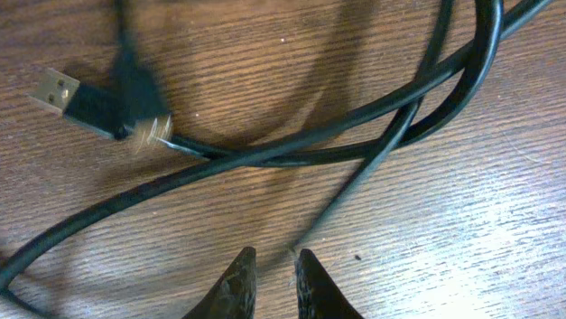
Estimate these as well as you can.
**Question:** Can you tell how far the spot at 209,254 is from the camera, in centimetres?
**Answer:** 11.7 centimetres

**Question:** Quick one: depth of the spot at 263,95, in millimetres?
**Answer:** 113 millimetres

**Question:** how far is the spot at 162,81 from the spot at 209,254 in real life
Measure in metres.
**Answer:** 0.069 metres

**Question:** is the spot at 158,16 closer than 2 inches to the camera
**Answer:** No

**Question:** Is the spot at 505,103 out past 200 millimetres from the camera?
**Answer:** No

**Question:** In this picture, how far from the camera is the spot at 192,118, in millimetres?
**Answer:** 112 millimetres

